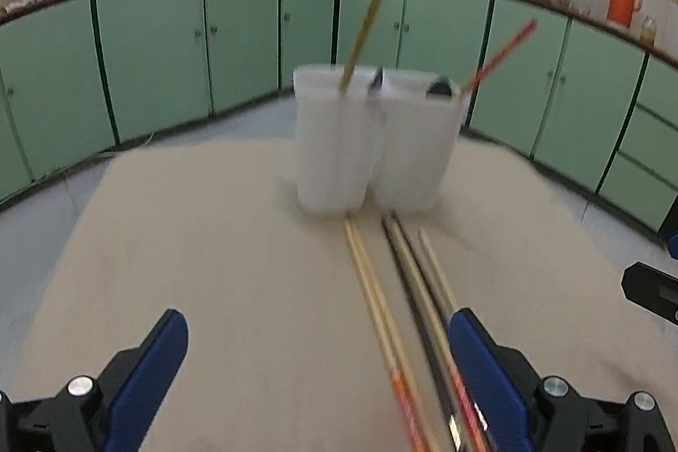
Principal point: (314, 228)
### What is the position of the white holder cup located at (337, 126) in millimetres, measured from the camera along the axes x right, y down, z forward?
(15, -74, 275)

